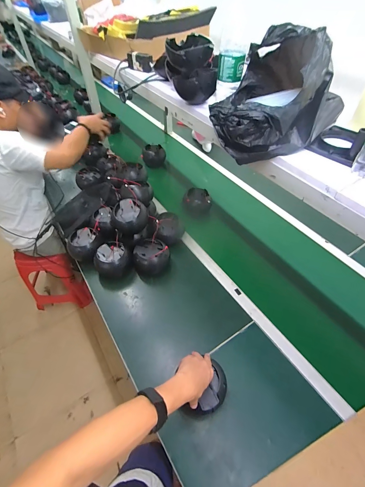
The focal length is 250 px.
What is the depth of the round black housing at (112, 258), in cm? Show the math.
Edges: (93, 261), (131, 261)
Actual size ≈ 14.0 cm
Apparent size = 131 - 93 = 38 px
Depth = focal length × actual size / apparent size = 250 × 14.0 / 38 = 92.1 cm
